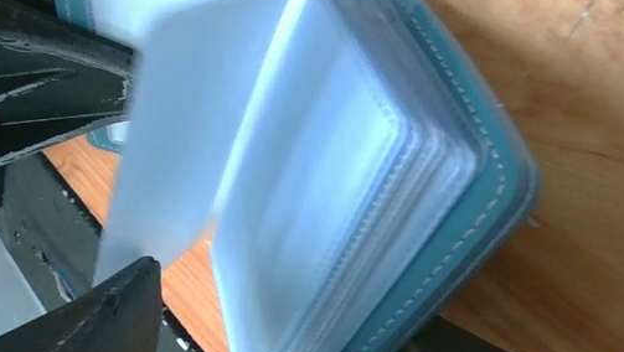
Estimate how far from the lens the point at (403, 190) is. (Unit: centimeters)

Around 8.7cm

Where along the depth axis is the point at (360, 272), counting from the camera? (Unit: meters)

Around 0.095m

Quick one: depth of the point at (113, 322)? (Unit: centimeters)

Around 10.2cm

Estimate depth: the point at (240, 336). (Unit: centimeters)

Around 13.7cm

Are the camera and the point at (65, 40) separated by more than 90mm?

Yes

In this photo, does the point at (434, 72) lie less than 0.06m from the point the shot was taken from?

No

